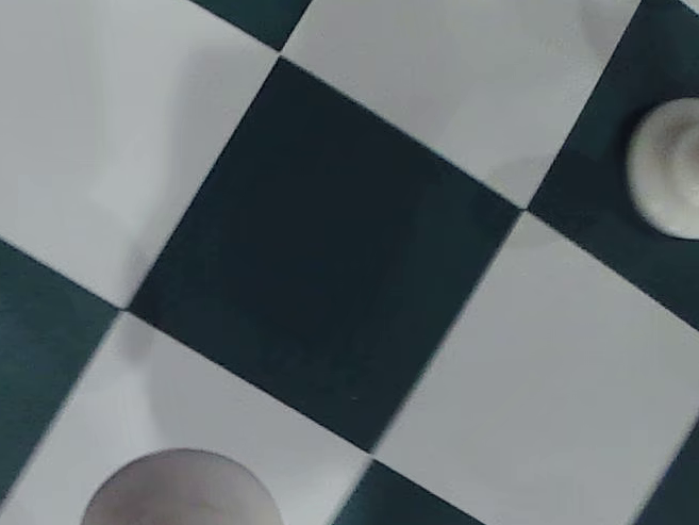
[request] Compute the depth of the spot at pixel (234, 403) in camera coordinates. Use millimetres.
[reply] Roughly 163 mm
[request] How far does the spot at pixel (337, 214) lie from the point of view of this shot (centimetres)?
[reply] Roughly 16.4 cm
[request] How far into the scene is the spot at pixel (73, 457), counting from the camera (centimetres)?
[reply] Roughly 16.0 cm
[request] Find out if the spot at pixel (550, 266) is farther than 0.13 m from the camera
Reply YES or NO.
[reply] YES
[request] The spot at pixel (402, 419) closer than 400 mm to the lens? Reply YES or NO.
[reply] YES
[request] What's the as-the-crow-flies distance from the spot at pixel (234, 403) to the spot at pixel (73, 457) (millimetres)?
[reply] Roughly 21 mm
